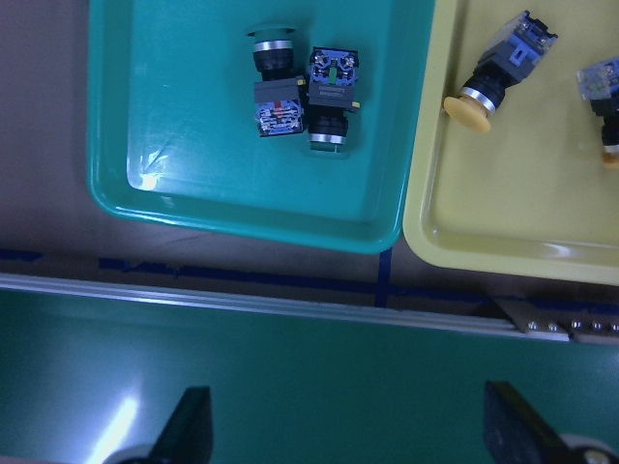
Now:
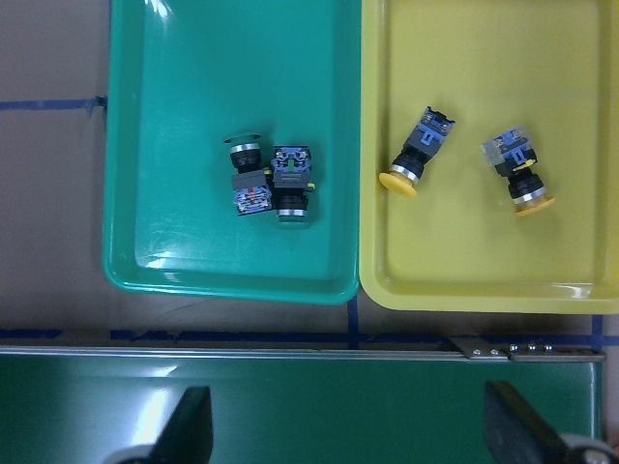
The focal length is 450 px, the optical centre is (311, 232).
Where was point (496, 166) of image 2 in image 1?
[593, 101]
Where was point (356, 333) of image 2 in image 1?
[386, 285]
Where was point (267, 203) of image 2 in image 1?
[297, 123]
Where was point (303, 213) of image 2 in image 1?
[341, 140]
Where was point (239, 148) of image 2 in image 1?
[266, 46]
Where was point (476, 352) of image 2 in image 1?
[531, 325]
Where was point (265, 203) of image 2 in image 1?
[295, 123]
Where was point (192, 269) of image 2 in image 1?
[198, 195]
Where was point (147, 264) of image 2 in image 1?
[142, 185]
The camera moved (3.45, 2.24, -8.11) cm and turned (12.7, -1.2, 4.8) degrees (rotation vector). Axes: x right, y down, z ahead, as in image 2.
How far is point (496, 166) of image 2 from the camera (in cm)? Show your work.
Match in image 1: (593, 101)
Lens distortion: small
Corrected for the turn = (593, 101) rotated by (-12.7, 1.2, -4.8) degrees = (586, 181)
Parallax in x = 586 - 496 = 90 px
Pixels from centre = 586 - 311 = 275 px
Depth = (focal length * move right - pixels from centre * move ahead) / parallax = (450 * 3.45 - 275 * (-8.11)) / 90 = (1552.5 - (-2230.25)) / 90 = 3782.75 / 90 = 42.0 cm
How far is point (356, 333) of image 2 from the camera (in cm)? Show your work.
Match in image 1: (386, 285)
Lens distortion: small
Corrected for the turn = (386, 285) rotated by (-12.7, 1.2, -4.8) degrees = (409, 383)
Parallax in x = 409 - 356 = 53 px
Pixels from centre = 409 - 311 = 98 px
Depth = (focal length * move right - pixels from centre * move ahead) / parallax = (450 * 3.45 - 98 * (-8.11)) / 53 = (1552.5 - (-794.78)) / 53 = 2347.28 / 53 = 44.3 cm
